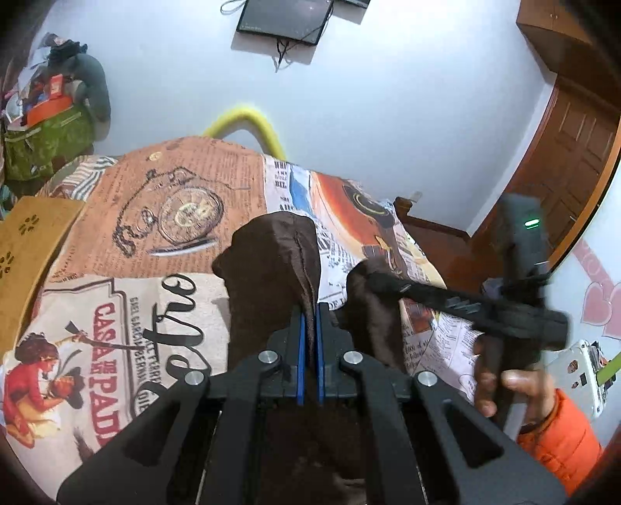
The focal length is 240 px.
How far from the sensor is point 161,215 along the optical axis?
374 mm

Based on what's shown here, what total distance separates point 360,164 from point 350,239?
1.103 metres

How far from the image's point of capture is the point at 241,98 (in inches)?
40.43

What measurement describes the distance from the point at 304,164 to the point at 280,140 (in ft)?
0.708

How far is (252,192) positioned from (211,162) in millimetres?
141

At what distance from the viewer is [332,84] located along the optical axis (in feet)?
3.442

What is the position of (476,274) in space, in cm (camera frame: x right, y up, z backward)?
(150.4, -21.6, -178.8)

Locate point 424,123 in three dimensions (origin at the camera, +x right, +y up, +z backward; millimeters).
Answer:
(733, 832, -1264)

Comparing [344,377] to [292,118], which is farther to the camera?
[292,118]

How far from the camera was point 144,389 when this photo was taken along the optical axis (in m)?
0.157

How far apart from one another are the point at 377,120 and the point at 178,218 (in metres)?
1.287

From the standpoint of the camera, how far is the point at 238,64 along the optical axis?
0.889 m

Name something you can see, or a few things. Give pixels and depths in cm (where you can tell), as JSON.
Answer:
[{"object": "bedspread", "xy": [155, 233], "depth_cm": 35.0}, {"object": "orange sleeve", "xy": [559, 443]}, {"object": "dark brown fabric garment", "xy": [280, 272], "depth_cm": 14.5}]

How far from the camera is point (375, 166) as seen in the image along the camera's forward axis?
1469mm

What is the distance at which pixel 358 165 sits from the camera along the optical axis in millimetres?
1447

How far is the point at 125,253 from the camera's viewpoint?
30.8 centimetres

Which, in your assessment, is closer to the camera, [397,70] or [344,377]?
[344,377]

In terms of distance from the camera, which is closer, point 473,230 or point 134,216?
point 134,216
